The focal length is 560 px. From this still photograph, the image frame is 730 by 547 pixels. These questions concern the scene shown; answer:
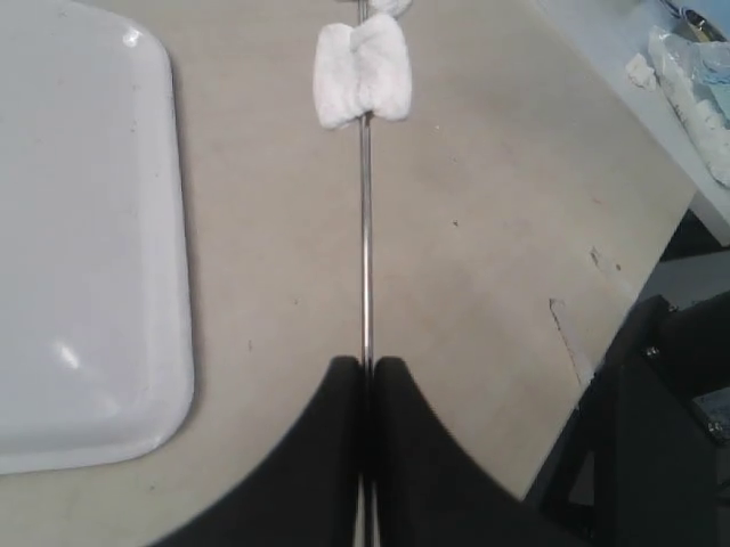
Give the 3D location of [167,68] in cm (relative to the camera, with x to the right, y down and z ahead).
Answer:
(-12.0, -10.9, 34.5)

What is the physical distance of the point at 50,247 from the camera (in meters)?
0.254

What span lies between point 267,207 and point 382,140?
0.132 m

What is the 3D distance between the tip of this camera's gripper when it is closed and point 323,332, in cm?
18.5

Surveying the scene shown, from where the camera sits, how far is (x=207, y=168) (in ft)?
1.065

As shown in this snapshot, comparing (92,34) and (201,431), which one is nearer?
(201,431)

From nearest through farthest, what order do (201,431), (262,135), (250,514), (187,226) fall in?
(250,514) < (201,431) < (187,226) < (262,135)

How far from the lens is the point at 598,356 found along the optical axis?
425mm

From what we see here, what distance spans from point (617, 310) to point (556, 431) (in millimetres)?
161

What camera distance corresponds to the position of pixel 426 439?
0.084m

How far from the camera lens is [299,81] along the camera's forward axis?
0.415 metres

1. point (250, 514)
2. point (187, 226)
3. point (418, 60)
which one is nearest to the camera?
point (250, 514)

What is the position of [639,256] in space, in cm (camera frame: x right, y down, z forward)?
(26.9, 0.9, 55.2)

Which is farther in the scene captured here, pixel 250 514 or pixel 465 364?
pixel 465 364

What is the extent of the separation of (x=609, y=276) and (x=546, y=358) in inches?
5.88

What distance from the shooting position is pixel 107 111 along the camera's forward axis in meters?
0.310

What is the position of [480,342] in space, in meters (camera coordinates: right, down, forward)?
(0.076, 0.061, 0.363)

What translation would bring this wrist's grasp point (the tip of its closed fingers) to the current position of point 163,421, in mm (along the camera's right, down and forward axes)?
(-85, 40, 116)

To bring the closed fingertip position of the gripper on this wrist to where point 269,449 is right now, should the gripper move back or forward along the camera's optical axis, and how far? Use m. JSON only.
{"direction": "forward", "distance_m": 0.134}

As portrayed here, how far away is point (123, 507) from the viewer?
8.45 inches

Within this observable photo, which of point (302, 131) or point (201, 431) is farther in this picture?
point (302, 131)

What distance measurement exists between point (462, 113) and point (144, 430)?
389 mm

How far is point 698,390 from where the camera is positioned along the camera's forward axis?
41.9 centimetres

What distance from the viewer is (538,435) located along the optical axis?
1.136 feet

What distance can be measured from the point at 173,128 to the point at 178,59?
61 mm

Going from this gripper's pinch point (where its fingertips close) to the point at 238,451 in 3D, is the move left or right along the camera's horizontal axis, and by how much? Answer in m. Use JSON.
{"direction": "left", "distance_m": 0.056}

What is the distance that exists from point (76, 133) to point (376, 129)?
0.698 ft
